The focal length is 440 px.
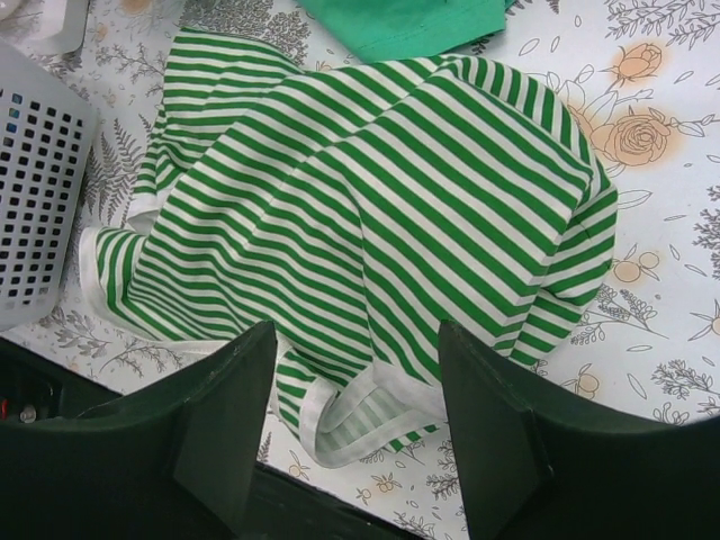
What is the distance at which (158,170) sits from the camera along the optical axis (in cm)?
31.5

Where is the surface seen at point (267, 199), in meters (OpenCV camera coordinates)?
(-0.051, -0.041, 0.243)

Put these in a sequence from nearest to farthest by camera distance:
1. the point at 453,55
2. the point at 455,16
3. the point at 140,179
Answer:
1. the point at 453,55
2. the point at 455,16
3. the point at 140,179

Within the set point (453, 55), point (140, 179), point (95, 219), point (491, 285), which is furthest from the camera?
point (95, 219)

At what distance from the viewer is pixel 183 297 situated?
276 mm

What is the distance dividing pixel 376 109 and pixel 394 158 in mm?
49

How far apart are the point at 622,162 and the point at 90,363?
422mm

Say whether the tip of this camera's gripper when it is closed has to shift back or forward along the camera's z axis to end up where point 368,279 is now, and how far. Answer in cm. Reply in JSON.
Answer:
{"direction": "forward", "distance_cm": 5.3}

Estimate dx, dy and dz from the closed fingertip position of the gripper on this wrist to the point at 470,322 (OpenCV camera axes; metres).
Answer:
(0.046, 0.000, 0.030)

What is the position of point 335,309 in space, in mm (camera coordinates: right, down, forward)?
(-13, 19, 240)

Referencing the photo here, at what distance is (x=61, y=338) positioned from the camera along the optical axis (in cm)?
39.7

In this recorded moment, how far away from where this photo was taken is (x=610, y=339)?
0.223 m

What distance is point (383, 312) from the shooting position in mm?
201

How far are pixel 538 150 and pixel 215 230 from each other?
0.176m

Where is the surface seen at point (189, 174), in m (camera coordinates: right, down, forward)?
(-0.094, -0.055, 0.243)

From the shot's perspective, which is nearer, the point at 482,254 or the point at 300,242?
the point at 482,254

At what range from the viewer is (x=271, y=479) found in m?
0.301

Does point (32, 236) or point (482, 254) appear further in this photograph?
point (32, 236)

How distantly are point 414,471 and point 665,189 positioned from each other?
203 mm

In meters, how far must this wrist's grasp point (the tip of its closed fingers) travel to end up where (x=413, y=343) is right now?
0.049

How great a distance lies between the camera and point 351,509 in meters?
0.277

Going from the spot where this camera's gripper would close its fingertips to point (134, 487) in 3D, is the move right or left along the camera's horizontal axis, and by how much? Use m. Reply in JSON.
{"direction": "left", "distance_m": 0.029}

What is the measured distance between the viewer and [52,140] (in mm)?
344

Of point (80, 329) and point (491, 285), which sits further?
point (80, 329)

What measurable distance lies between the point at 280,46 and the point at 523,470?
320 mm

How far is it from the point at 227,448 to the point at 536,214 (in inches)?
5.59

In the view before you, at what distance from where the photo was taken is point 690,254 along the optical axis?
8.29 inches
